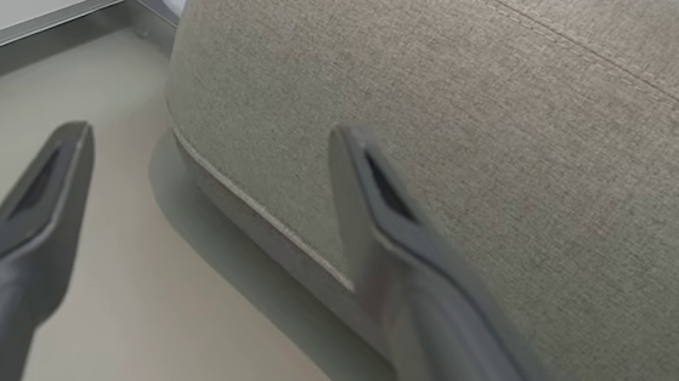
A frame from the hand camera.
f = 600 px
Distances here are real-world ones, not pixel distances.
The Euclidean distance from the spot at pixel (661,195) to the spot at pixel (287,262) measures 10.0 inches.
From the camera's viewpoint, the farther of the spot at pixel (239,300) and the spot at pixel (375,178) is the spot at pixel (239,300).
Checking the spot at pixel (126,57) against the spot at pixel (661,195), the farther from the camera turns out to be the spot at pixel (126,57).
The 3D distance between the spot at pixel (191,149) and the spot at pixel (375,178) comes to 15.3 inches.
The spot at pixel (191,149) is at a depth of 18.4 inches.
The spot at pixel (287,262) lies at roughly 18.8 inches from the camera.
Taking depth into account, the spot at pixel (239,300) and the spot at pixel (228,153) are 6.0 inches apart.
The estimated depth of the spot at pixel (228,153) from the camera is 17.3 inches.
